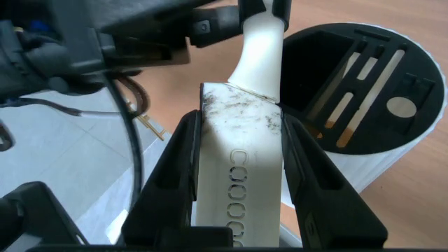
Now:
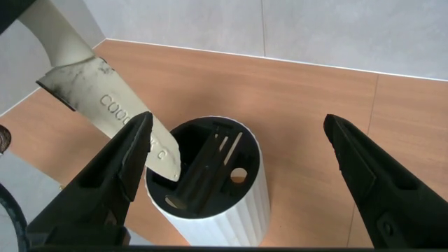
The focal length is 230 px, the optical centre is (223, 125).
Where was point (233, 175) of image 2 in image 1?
[391, 105]
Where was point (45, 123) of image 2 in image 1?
hidden
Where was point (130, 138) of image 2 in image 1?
on the gripper
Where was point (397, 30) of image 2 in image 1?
out of view
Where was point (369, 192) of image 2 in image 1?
on the gripper
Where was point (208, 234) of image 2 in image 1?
hidden
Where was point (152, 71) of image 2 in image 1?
out of view
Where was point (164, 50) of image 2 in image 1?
out of view
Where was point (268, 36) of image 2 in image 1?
out of view
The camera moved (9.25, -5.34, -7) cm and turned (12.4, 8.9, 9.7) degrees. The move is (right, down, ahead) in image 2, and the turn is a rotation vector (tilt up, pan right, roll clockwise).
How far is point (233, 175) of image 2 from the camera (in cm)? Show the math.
In image 1: (391, 105)
Lens distortion: small
Without the rotation = (391, 105) rotated by (-12.4, -8.9, -9.7) degrees = (340, 132)
Parallax in x = 340 - 233 = 107 px
Pixels from centre = 340 - 223 = 117 px
Depth = (focal length * move right - pixels from centre * move ahead) / parallax = (230 * 9.25 - 117 * (-7)) / 107 = (2127.5 - (-819)) / 107 = 2946.5 / 107 = 27.5 cm
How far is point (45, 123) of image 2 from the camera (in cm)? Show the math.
In image 1: hidden, so can't triangulate
Estimated depth: about 80.3 cm
